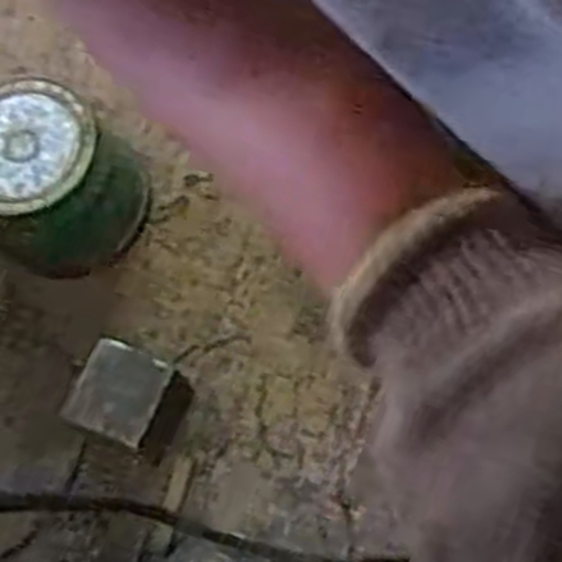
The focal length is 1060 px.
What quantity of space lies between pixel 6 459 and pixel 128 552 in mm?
189

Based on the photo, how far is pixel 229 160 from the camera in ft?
4.37

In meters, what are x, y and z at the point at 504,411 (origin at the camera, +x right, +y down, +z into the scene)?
(0.056, 0.033, 0.265)

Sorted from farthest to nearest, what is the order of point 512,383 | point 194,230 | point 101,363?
point 194,230 > point 101,363 > point 512,383

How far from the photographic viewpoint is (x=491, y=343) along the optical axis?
0.918 feet

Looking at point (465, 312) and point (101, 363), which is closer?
point (465, 312)

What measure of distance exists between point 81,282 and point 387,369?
3.530 ft

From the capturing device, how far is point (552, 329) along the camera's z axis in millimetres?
271

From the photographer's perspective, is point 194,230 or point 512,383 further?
point 194,230

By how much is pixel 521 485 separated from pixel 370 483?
96.2 cm

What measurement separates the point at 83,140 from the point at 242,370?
0.33m

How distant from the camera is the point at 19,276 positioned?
135.7 centimetres

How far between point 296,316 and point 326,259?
82mm

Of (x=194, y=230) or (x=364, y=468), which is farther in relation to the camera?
(x=194, y=230)

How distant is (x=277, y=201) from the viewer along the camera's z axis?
4.351ft

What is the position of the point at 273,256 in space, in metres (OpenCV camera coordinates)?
(-0.009, -0.030, 1.326)

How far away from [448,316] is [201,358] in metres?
1.01

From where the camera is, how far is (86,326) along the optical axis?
1337 mm

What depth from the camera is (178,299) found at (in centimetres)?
130.6

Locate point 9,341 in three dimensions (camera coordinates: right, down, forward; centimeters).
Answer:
(-32.7, 7.3, 132.6)

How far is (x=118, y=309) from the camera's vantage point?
4.193 feet

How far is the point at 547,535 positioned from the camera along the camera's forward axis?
257 millimetres

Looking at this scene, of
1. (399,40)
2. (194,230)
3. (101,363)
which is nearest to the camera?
(399,40)
